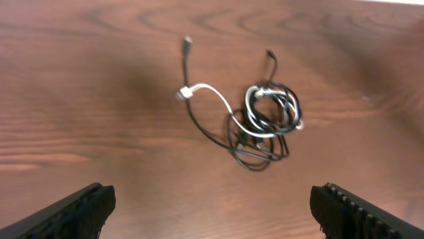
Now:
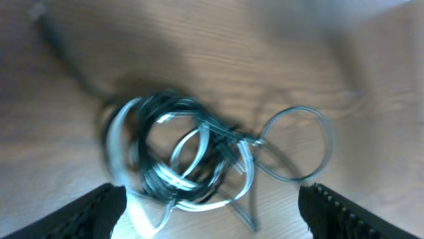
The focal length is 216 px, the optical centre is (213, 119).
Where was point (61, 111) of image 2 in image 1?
[176, 124]
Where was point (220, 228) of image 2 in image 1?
[268, 191]
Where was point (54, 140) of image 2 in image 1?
[174, 136]
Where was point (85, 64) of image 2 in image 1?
[183, 102]
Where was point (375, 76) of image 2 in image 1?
[406, 78]
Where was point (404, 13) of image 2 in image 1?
out of view
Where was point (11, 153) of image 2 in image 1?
[160, 142]
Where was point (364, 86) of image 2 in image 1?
[393, 89]
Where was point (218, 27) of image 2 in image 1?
[247, 73]
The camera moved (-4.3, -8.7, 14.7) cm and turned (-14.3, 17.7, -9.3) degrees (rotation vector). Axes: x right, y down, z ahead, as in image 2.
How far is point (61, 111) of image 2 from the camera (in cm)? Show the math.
In image 1: (176, 124)
Lens distortion: small
Without the rotation = (176, 124) rotated by (14.3, -17.7, 9.3) degrees = (103, 53)
Disparity in y = 53 - 111 = -58 px
Pixels from centre = 53 - 119 = -66 px
Depth = (focal length * move down - pixels from centre * move ahead) / disparity = (216 * (-8.7) - (-66) * 14.7) / (-58) = (-1879.2 - (-970.2)) / (-58) = -909 / (-58) = 15.7 cm
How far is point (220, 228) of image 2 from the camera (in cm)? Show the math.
In image 1: (268, 191)
Lens distortion: small
Without the rotation = (268, 191) rotated by (14.3, -17.7, 9.3) degrees = (192, 136)
Disparity in y = 136 - 228 = -92 px
Pixels from centre = 136 - 119 = 17 px
Depth = (focal length * move down - pixels from centre * move ahead) / disparity = (216 * (-8.7) - 17 * 14.7) / (-92) = (-1879.2 - 249.9) / (-92) = -2129.1 / (-92) = 23.1 cm
